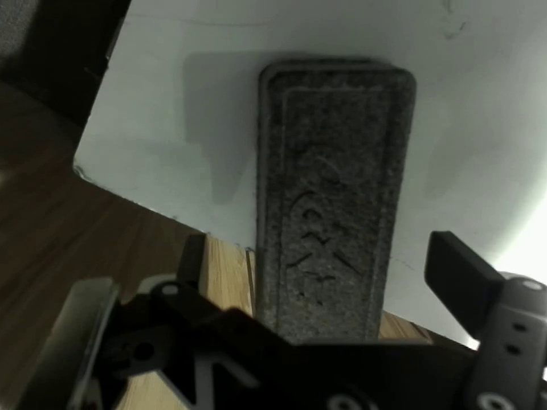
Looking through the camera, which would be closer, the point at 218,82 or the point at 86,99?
the point at 218,82

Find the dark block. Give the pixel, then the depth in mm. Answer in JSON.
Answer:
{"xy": [330, 199], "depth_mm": 150}

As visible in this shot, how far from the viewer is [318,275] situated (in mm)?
161

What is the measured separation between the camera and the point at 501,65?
17.3 cm

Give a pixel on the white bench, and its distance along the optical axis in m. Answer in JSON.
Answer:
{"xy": [142, 130], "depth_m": 0.169}

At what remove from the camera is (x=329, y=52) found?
0.543 feet

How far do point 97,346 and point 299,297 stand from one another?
8.9 cm

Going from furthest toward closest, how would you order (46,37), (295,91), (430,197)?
(46,37)
(430,197)
(295,91)

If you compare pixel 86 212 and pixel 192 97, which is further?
pixel 86 212

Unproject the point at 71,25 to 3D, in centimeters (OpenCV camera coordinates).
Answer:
(-48.6, -43.3, 97.5)

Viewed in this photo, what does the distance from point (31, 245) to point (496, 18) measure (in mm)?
577

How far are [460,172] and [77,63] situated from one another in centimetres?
104.8

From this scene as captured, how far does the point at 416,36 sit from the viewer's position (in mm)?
166

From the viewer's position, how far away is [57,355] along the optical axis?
0.281 feet

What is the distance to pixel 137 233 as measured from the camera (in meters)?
0.746

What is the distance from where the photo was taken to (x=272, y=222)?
0.152 metres

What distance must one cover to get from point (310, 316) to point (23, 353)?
36.6cm

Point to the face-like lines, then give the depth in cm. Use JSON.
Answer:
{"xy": [317, 238], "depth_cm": 15.5}

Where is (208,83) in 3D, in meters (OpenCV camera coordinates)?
(-0.026, -0.049, 0.165)

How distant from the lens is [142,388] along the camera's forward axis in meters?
0.448
